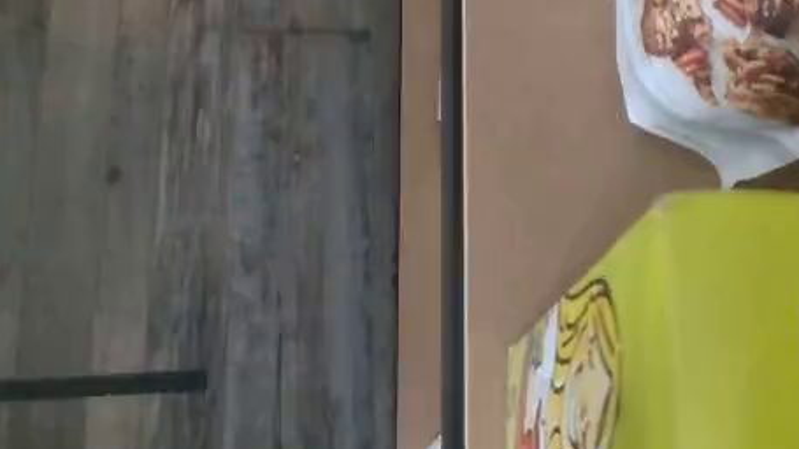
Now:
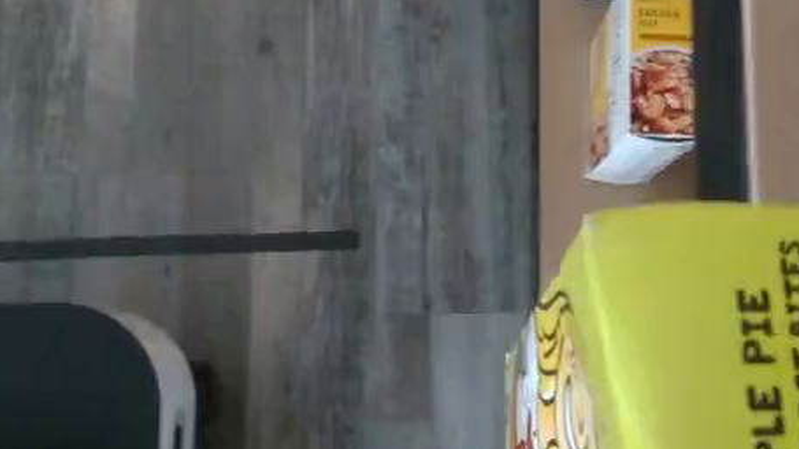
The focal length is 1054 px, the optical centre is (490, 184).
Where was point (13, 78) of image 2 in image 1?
out of view
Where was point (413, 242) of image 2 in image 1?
[266, 382]
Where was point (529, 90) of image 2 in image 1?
[393, 219]
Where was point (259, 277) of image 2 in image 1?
[94, 424]
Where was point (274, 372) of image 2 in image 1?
out of view
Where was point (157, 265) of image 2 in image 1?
out of view
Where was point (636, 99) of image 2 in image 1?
hidden
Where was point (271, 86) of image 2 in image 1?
[118, 217]
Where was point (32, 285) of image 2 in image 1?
out of view
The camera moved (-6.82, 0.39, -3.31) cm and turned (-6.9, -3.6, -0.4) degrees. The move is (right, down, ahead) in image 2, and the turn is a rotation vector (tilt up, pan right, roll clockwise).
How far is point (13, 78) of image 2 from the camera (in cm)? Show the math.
Match in image 1: out of view, so can't triangulate
Depth: about 104.0 cm
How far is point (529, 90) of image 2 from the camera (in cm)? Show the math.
Match in image 1: (393, 219)
Lens distortion: small
Without the rotation = (393, 219) rotated by (6.9, 3.6, 0.4) degrees = (460, 91)
Shift in x = 460 - 529 = -69 px
Pixels from centre = 460 - 490 = -30 px
Depth = (focal length * move right - pixels from centre * move ahead) / shift = (1054 * (-6.82) - (-30) * (-3.31)) / (-69) = (-7188.28 - 99.3) / (-69) = -7287.58 / (-69) = 105.6 cm
